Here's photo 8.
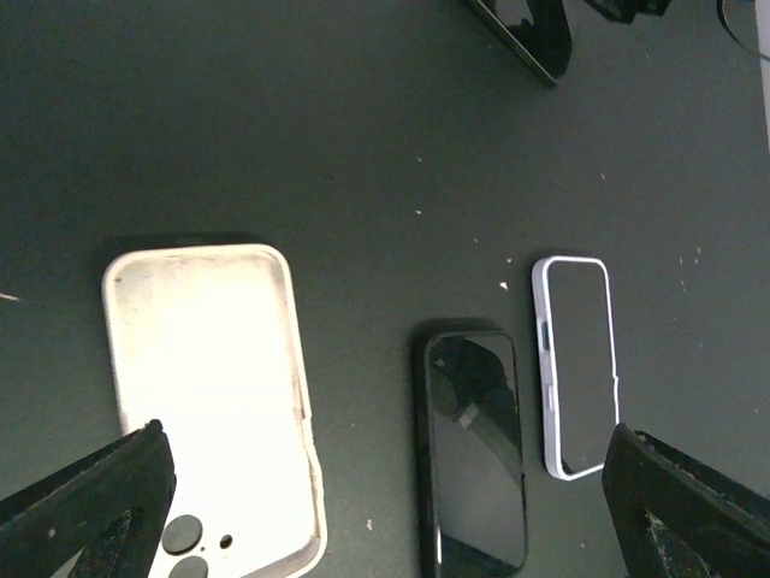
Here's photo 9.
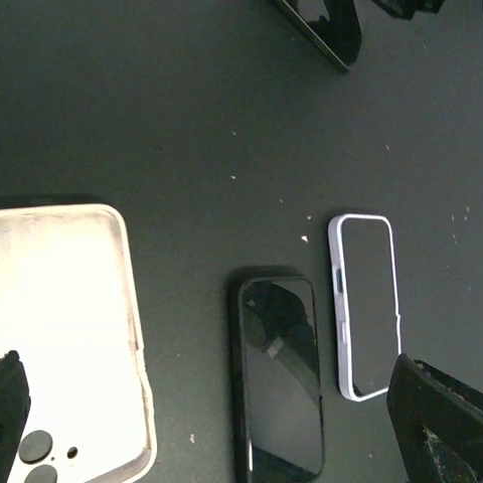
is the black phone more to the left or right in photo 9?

Right

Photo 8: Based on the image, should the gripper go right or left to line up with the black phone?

Right

